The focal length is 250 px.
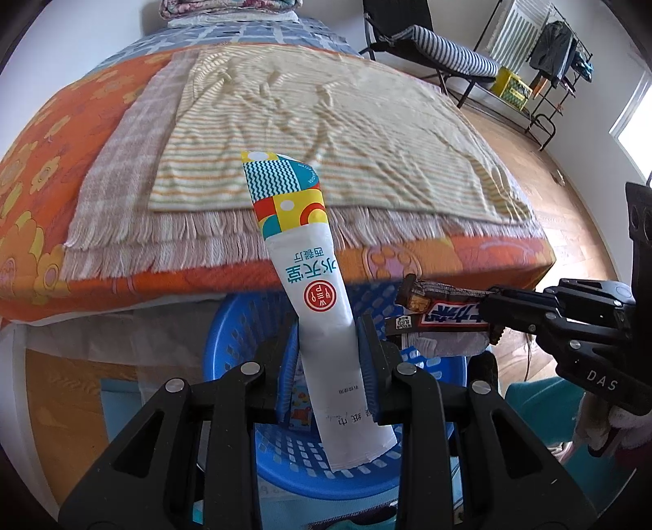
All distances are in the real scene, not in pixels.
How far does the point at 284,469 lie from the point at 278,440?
9.8 centimetres

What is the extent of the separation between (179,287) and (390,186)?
8.00 inches

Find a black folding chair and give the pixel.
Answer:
[401,15]

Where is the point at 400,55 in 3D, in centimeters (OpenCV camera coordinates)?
(34.3, -94.2, 85.4)

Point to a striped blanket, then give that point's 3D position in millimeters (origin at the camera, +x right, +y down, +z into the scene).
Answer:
(326,122), at (-1, -155, 259)

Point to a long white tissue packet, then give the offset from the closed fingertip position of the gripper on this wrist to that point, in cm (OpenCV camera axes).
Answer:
(313, 294), offset (-0.6, -1.8, -1.8)

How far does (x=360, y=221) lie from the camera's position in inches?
8.18

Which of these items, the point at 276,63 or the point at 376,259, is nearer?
the point at 376,259

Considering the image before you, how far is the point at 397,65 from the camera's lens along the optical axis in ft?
4.870

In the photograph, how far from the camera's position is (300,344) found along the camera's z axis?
11.2cm

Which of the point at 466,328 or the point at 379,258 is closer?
the point at 466,328

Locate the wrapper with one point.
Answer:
[440,309]

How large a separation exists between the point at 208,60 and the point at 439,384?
52.6 cm

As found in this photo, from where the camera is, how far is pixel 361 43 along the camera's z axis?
1325 millimetres

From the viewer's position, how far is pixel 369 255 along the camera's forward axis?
0.195 metres

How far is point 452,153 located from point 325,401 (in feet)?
1.157

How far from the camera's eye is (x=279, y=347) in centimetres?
9.0

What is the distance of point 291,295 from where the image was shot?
11.3 centimetres

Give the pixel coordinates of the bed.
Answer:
(41, 195)

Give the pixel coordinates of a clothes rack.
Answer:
(558,44)

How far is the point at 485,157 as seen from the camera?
37.2cm

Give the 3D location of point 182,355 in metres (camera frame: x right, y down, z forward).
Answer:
(-0.250, 0.169, 0.358)

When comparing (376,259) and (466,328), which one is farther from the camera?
(376,259)
